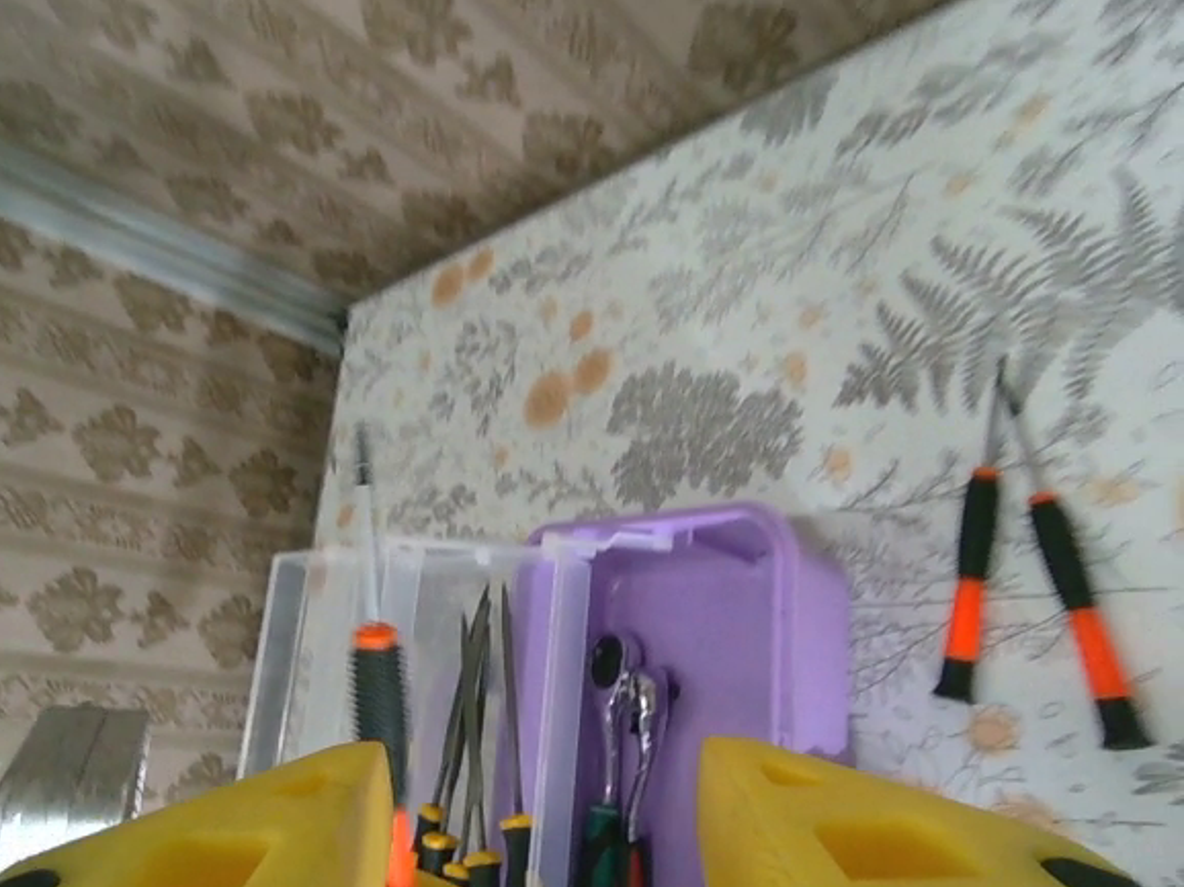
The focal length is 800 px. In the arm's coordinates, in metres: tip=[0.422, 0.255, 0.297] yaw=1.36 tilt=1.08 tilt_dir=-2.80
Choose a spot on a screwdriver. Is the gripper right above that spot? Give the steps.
Screwdriver: at (1123, 730)
Where the gripper would land: (1107, 797)
Error right in the image: about 0.012 m
Error up in the image: about 0.021 m
Image right, in the arm's axes = (cos(yaw), sin(yaw)) = (cos(1.36), sin(1.36)) = (0.209, 0.978)
Image up, in the arm's axes = (-sin(yaw), cos(yaw)) = (-0.978, 0.209)
Move = error right * image right + error up * image up = 0.012 * (0.209, 0.978) + 0.021 * (-0.978, 0.209) = (-0.018, 0.016) m
Goal = tip + move = (0.422, 0.255) + (-0.018, 0.016) = (0.404, 0.271) m
Distance to move = sqrt((-0.018)^2 + 0.016^2) = 0.024 m
Lined up (within 0.02 m)? 0.024 >= 0.02, so no
